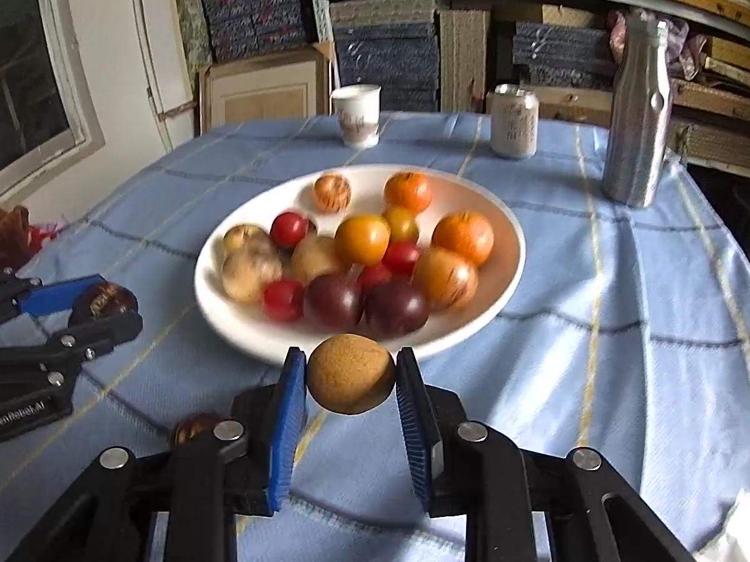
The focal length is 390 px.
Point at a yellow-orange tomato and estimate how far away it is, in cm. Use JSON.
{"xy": [466, 232], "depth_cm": 26.8}
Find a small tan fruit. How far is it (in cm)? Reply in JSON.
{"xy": [351, 372], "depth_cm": 11.2}
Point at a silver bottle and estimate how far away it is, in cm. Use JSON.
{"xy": [643, 96], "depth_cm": 28.2}
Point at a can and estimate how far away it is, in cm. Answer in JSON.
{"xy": [514, 107], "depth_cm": 42.5}
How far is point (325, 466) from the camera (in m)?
0.186
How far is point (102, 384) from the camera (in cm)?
24.3
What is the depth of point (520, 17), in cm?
105.0
